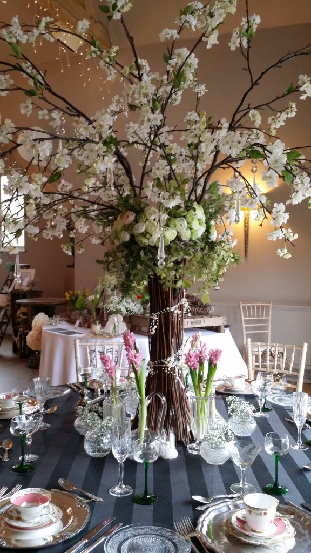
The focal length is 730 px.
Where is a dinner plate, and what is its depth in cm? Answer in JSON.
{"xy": [259, 537], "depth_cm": 145.7}
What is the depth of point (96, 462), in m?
1.819
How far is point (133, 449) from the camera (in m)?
1.695
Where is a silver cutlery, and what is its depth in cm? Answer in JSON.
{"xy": [220, 501], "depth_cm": 160.4}
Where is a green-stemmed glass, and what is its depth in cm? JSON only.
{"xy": [146, 457], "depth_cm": 167.0}
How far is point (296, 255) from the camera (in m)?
5.133
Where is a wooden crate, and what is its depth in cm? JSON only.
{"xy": [189, 323], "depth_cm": 355.6}
